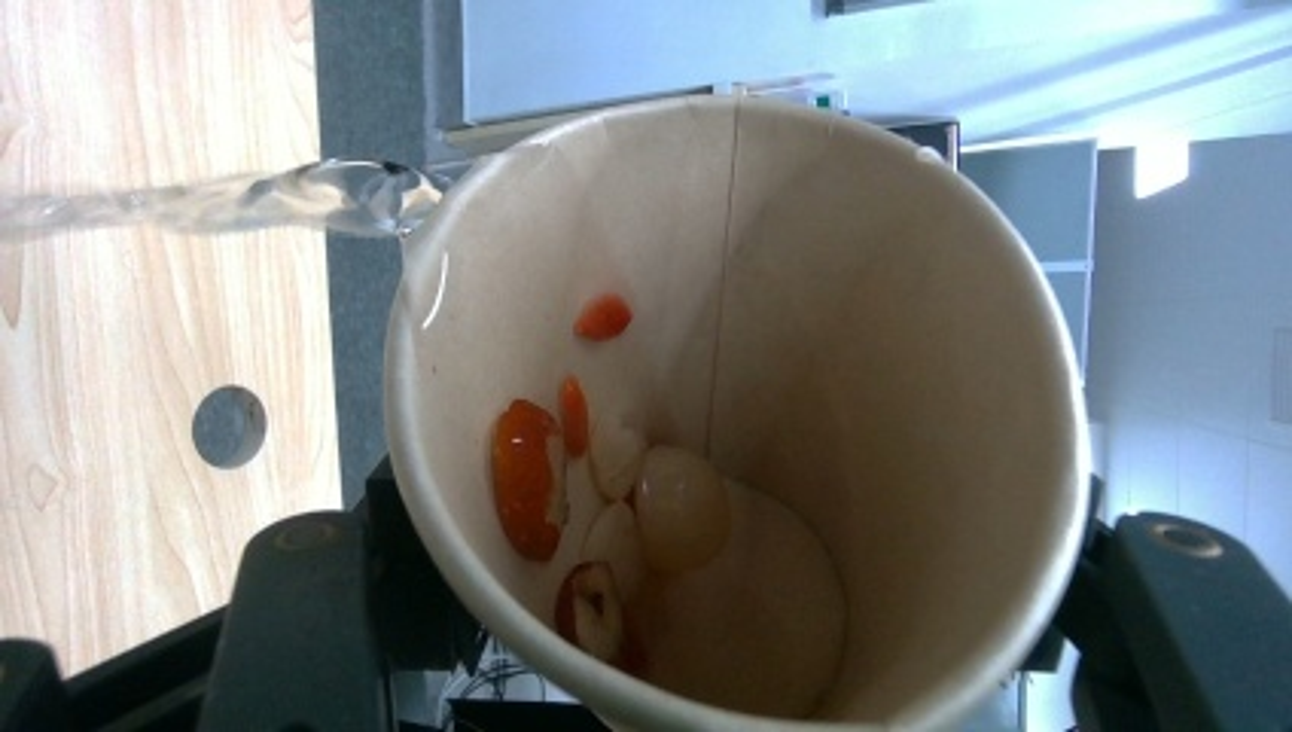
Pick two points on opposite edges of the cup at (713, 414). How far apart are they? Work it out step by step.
Real size ≈ 7.6 cm
Endpoints: (388, 414), (1083, 414)
Apparent size = 1083 - 388 = 695 px
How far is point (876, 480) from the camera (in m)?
0.12
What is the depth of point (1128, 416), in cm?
264.5
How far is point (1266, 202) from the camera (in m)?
2.41
